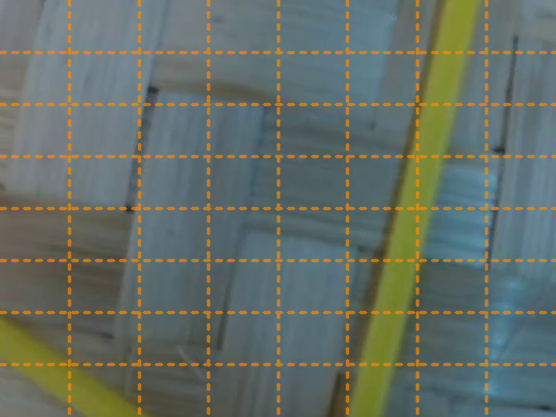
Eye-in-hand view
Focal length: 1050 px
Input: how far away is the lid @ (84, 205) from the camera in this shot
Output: 4.9 inches
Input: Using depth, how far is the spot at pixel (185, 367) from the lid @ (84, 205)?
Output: 0.9 inches
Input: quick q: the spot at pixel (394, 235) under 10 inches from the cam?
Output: yes
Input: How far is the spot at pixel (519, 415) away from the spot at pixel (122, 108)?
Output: 2.3 inches
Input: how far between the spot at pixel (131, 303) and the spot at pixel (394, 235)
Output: 1.2 inches
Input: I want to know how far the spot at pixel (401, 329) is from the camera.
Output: 4.6 inches
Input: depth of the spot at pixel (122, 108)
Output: 4.9 inches
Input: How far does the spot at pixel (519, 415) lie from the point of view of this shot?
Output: 4.6 inches
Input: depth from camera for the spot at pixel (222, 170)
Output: 4.8 inches
